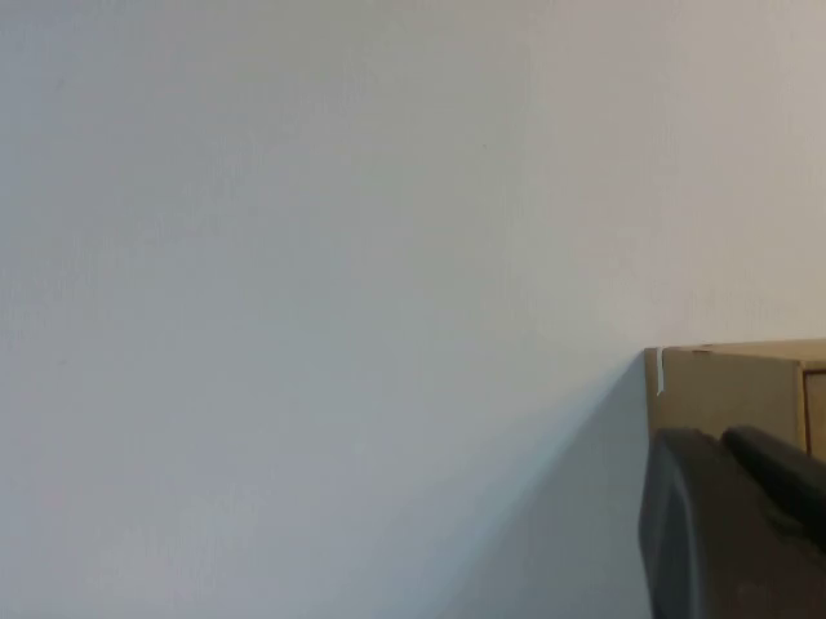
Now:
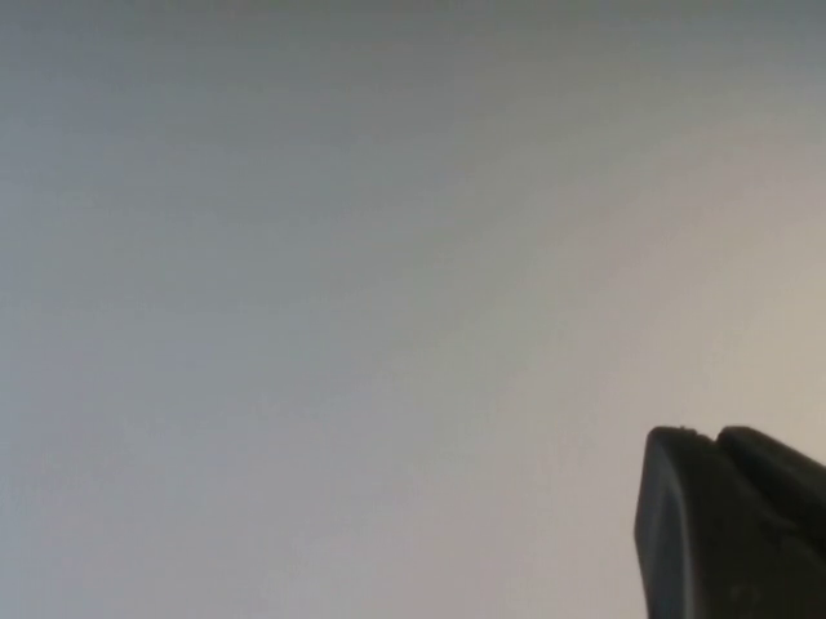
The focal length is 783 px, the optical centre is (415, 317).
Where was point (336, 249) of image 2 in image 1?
out of view
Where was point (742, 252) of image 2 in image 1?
out of view
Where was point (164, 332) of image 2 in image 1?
out of view
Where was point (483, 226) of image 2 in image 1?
out of view
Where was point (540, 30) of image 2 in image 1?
out of view
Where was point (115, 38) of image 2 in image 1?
out of view
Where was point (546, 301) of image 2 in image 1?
out of view
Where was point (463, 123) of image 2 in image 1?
out of view
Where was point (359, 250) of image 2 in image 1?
out of view
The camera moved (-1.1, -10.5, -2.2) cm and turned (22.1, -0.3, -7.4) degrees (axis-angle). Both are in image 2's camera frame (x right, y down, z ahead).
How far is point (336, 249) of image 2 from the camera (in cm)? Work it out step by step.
In image 1: out of view, so can't triangulate
Depth ≈ 50.7 cm
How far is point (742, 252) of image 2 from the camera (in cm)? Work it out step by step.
In image 1: out of view, so can't triangulate
Depth ≈ 54.7 cm
